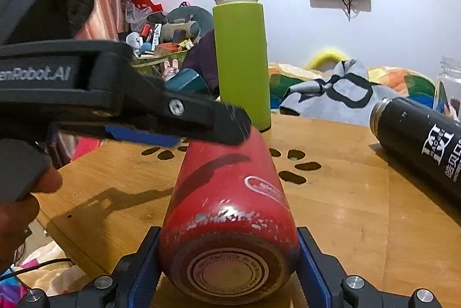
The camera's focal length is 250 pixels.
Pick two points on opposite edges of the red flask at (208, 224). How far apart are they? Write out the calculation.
Actual span ≈ 5.3 cm
Edges: (160, 235), (288, 207)
Span in the image = √((288 - 160)² + (235 - 207)²) = 131 px
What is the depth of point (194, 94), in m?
0.094
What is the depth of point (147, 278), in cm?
8.5
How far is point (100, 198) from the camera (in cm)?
21.4
